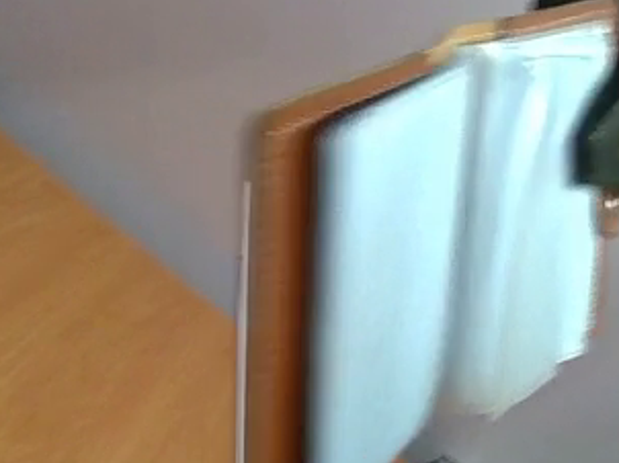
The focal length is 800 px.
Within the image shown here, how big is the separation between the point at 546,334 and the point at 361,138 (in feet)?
0.354

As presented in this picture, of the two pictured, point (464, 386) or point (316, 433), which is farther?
point (464, 386)

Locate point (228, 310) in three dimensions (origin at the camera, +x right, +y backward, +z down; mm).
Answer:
(-85, -830, 82)

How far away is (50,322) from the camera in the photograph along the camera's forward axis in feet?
2.047

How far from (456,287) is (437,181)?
0.108 feet

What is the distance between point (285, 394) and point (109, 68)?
672 millimetres

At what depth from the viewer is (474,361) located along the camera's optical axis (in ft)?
0.666

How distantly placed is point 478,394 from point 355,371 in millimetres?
61

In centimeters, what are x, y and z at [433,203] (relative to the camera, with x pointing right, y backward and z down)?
(2.6, -17.7, -0.6)

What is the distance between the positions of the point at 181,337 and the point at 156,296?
4.9cm

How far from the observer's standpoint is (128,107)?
0.775m

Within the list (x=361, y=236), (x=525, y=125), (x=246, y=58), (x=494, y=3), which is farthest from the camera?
(x=246, y=58)

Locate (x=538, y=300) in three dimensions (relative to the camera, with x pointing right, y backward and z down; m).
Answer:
(0.060, -0.218, 0.018)

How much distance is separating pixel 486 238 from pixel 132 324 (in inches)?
21.07

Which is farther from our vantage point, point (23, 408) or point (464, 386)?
point (23, 408)

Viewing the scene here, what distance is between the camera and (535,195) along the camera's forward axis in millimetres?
207

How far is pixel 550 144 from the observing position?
21.1cm

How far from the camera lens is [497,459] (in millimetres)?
835

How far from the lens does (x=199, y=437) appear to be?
25.10 inches

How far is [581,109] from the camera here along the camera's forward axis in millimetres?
222

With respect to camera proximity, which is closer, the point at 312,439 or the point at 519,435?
the point at 312,439

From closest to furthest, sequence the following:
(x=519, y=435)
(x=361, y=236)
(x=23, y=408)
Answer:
1. (x=361, y=236)
2. (x=23, y=408)
3. (x=519, y=435)

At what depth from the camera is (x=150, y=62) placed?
0.754 metres
